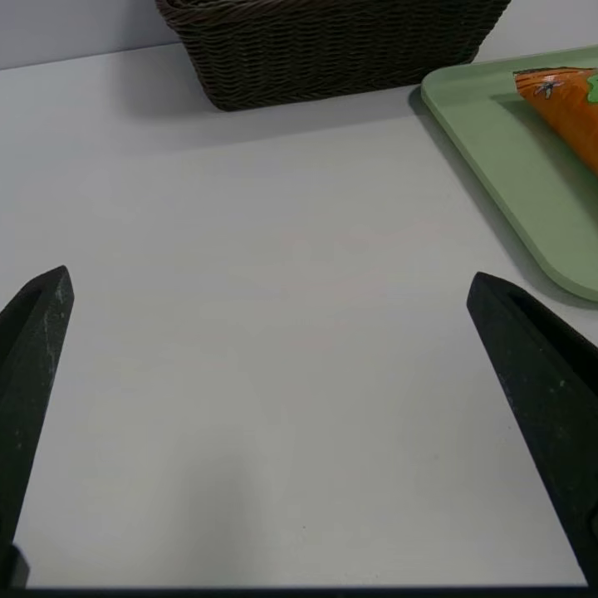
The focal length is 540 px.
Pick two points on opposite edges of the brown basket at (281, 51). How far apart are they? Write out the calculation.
Physical size ~ 24.2 cm
Opposite edges: (189, 55), (473, 55)
Apparent size = 473 - 189 = 284 px
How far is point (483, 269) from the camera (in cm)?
32.1
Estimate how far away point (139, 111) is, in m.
0.49
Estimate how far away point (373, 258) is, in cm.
33.5
